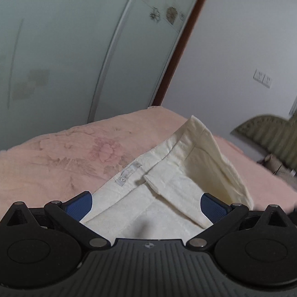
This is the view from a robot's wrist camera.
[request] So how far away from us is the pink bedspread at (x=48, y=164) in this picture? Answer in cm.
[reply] The pink bedspread at (x=48, y=164) sits about 21.9 cm away.
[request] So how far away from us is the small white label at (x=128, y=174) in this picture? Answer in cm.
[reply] The small white label at (x=128, y=174) sits about 28.2 cm away.
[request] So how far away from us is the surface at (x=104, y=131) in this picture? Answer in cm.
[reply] The surface at (x=104, y=131) sits about 35.7 cm away.
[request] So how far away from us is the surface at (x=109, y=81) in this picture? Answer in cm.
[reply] The surface at (x=109, y=81) sits about 92.2 cm away.
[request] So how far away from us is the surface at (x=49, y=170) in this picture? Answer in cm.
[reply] The surface at (x=49, y=170) sits about 21.2 cm away.
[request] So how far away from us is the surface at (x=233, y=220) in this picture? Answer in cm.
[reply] The surface at (x=233, y=220) sits about 7.5 cm away.
